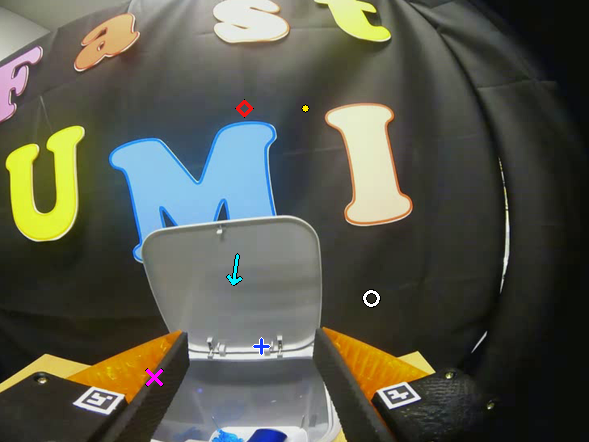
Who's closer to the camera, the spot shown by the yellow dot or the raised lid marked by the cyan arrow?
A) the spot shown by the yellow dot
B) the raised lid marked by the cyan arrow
B) the raised lid marked by the cyan arrow
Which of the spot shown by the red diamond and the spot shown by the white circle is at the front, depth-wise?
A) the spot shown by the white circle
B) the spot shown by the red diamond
B) the spot shown by the red diamond
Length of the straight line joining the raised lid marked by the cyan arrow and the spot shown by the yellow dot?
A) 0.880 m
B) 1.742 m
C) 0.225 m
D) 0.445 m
D) 0.445 m
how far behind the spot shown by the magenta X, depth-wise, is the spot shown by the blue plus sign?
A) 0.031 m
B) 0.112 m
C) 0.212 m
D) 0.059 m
C) 0.212 m
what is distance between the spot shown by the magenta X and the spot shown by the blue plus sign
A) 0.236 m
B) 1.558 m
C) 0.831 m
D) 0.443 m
A) 0.236 m
